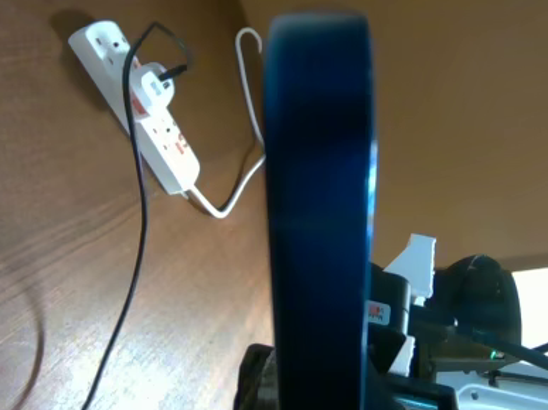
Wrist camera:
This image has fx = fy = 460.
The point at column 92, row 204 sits 18.8in from the camera.
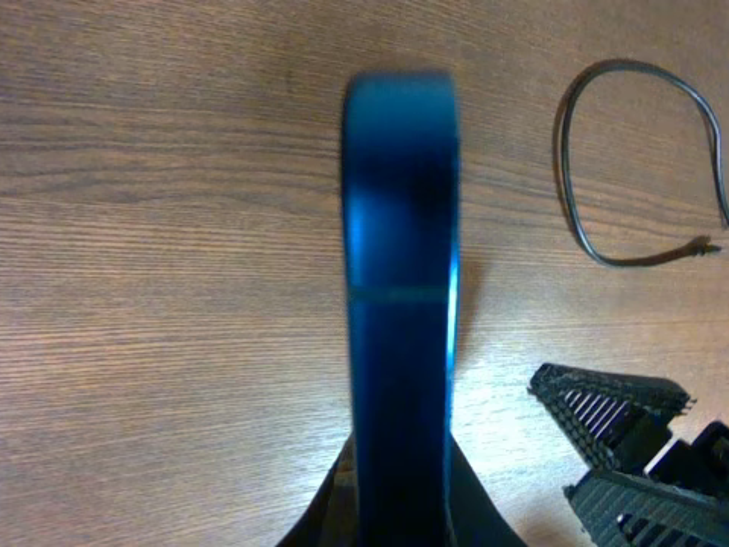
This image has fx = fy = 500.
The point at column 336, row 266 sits 10.2in from the camera.
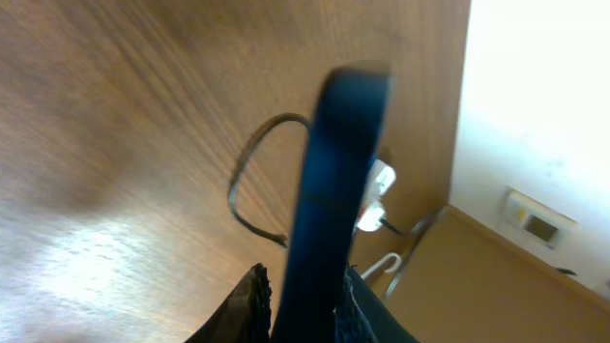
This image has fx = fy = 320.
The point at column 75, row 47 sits 7.6in from the camera.
